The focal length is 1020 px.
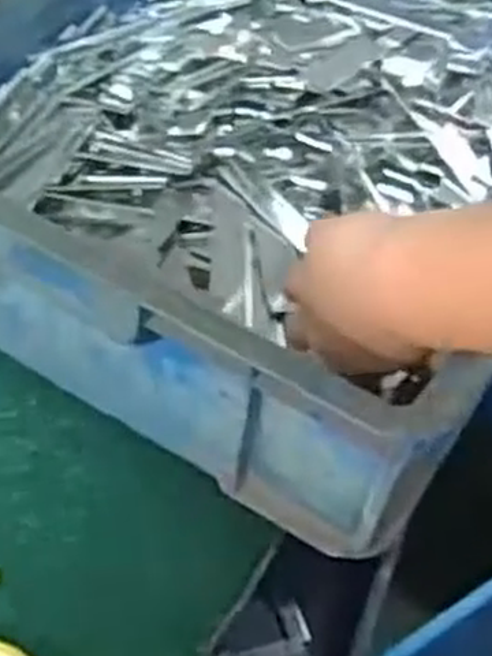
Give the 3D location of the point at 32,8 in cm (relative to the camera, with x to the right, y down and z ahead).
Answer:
(-15.6, -23.3, 72.5)

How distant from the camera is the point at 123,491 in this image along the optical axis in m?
0.550

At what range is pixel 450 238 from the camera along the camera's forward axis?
1.561 ft

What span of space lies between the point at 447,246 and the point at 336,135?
296mm

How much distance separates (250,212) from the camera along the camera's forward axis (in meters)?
0.714

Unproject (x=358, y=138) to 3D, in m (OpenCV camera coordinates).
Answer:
(0.084, -0.142, 0.753)

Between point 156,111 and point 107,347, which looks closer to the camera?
point 107,347

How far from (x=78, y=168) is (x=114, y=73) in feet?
0.277

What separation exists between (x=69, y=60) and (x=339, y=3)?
230mm

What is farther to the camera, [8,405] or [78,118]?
[78,118]

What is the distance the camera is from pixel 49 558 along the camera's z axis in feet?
1.721

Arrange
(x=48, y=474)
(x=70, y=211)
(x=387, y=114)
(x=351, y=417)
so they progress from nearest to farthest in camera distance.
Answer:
(x=351, y=417) → (x=48, y=474) → (x=70, y=211) → (x=387, y=114)

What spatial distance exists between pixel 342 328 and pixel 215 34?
1.042 feet

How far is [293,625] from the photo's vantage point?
1.349m

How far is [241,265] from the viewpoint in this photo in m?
0.681

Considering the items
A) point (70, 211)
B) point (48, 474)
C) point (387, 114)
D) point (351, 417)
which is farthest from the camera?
point (387, 114)

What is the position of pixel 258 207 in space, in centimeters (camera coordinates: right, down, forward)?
(0.9, -8.7, 72.4)

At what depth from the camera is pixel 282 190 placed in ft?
2.410

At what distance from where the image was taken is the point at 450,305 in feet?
1.571

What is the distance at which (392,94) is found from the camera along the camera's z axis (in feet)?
2.525

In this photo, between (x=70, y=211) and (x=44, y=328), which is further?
(x=70, y=211)

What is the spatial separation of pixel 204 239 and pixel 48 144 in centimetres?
12.8

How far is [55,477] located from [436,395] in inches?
8.53
